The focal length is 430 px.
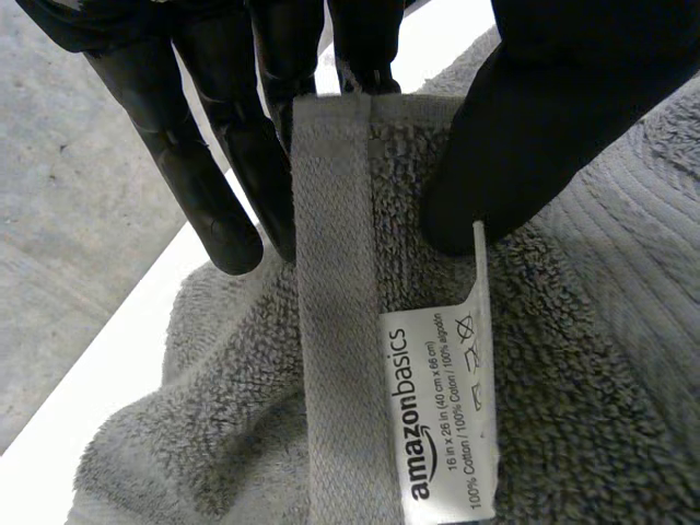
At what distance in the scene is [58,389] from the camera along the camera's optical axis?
472mm

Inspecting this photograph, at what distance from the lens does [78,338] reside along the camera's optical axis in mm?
510

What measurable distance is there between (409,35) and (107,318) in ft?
1.580

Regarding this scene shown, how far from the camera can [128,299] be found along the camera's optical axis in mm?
532

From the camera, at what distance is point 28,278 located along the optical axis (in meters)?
0.483

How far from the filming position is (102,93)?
0.552m

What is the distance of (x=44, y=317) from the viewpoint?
1.605 ft

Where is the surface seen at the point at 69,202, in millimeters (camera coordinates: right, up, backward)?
(-342, 77, -517)

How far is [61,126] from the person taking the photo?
0.518 meters

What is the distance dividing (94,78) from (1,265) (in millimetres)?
260

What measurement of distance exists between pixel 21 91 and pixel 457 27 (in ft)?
1.616

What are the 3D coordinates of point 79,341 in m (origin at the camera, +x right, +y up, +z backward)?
(-0.326, -0.091, -0.510)

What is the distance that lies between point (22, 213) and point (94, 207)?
0.243 feet

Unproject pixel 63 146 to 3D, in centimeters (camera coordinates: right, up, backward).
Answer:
(-35.0, 14.7, -51.8)

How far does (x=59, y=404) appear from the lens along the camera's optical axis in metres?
0.434

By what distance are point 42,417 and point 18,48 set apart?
0.420 meters

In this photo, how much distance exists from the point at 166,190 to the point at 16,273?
7.99 inches

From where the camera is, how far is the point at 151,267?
57.2cm
